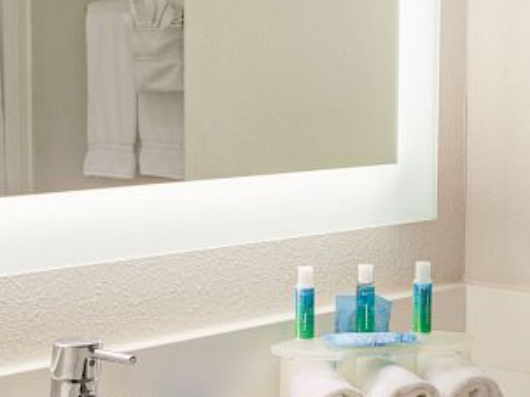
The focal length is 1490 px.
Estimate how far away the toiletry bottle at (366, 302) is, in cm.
172.9
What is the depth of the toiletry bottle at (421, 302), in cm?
176.2
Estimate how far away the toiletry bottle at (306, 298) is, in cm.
169.1
